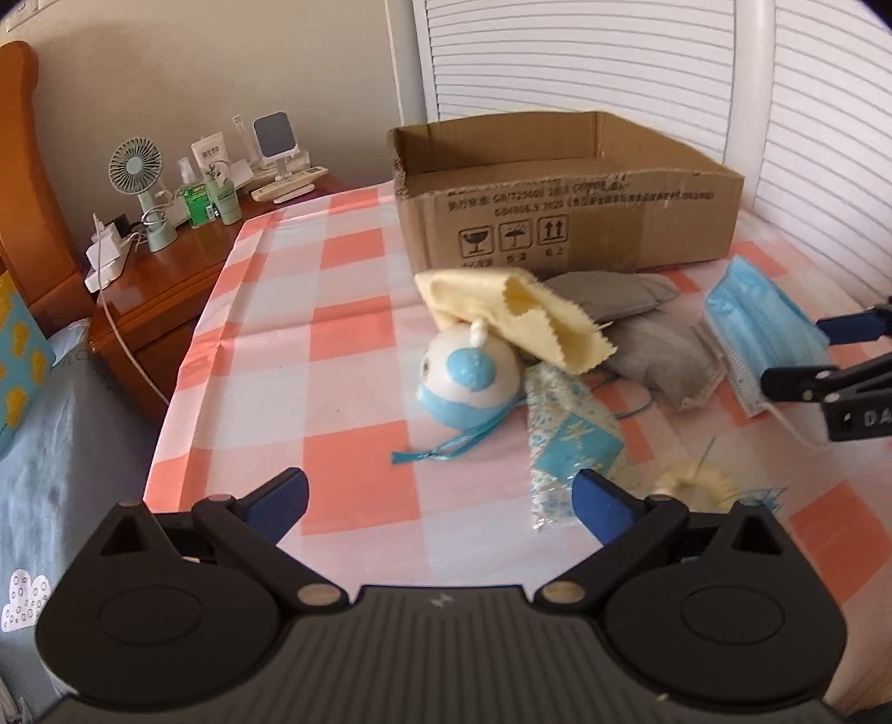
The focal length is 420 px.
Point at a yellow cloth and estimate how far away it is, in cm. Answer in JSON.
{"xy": [518, 307], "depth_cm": 15.3}
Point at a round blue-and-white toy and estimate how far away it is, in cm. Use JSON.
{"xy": [469, 368], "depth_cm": 16.7}
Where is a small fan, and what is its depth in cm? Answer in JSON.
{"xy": [134, 167], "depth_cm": 49.6}
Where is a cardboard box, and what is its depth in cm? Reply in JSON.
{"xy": [549, 194], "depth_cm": 22.1}
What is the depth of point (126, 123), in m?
0.543
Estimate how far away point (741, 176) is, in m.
0.220
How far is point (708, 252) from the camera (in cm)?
26.5
